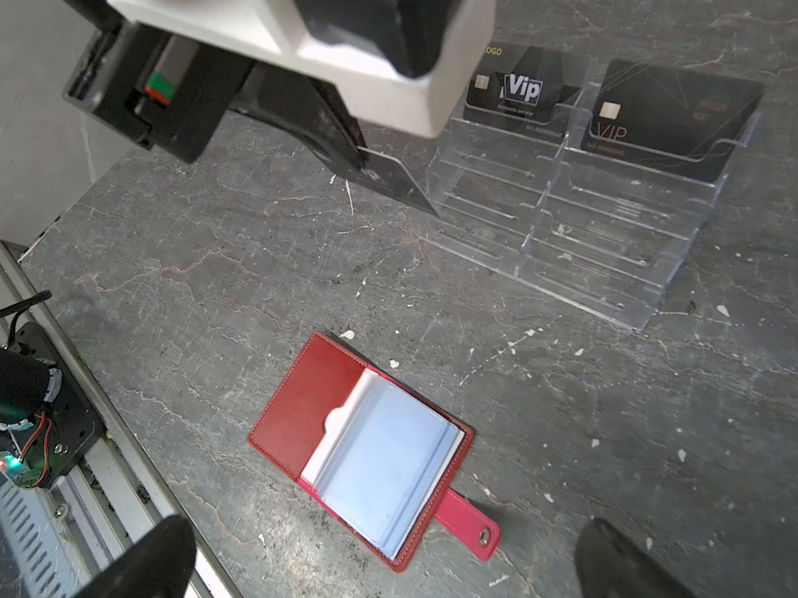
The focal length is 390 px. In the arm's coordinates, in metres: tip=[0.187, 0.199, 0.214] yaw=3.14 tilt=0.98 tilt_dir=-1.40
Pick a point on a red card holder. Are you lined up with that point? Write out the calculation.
Red card holder: pixel (326, 370)
Spot straight below the gripper: (456, 534)
Gap right in the picture ≈ -0.099 m
Gap up in the picture ≈ 0.117 m
Picture right, in the arm's axes = (cos(yaw), sin(yaw)) = (cos(3.14), sin(3.14)) = (-1.000, 0.002)
Picture up, in the arm's axes = (-sin(yaw), cos(yaw)) = (-0.002, -1.000)
Move = gap right · picture right + gap up · picture up = -0.099 · (-1.000, 0.002) + 0.117 · (-0.002, -1.000) = (0.099, -0.117) m
Goal = tip + move = (0.187, 0.199) + (0.099, -0.117) = (0.286, 0.082) m
Length of the move = √(0.099² + (-0.117)²) = 0.153 m
Lined up (within 0.02 m)? 0.153 ≥ 0.02, so no
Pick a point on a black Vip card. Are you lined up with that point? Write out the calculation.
Black Vip card: pixel (671, 110)
Spot straight below the gripper: (456, 534)
Gap right in the picture ≈ 0.166 m
Gap up in the picture ≈ 0.221 m
Picture right, in the arm's axes = (cos(yaw), sin(yaw)) = (cos(3.14), sin(3.14)) = (-1.000, 0.002)
Picture up, in the arm's axes = (-sin(yaw), cos(yaw)) = (-0.002, -1.000)
Move = gap right · picture right + gap up · picture up = 0.166 · (-1.000, 0.002) + 0.221 · (-0.002, -1.000) = (-0.166, -0.221) m
Goal = tip + move = (0.187, 0.199) + (-0.166, -0.221) = (0.021, -0.022) m
Length of the move = √((-0.166)² + (-0.221)²) = 0.276 m
Lined up (within 0.02 m)? 0.276 ≥ 0.02, so no
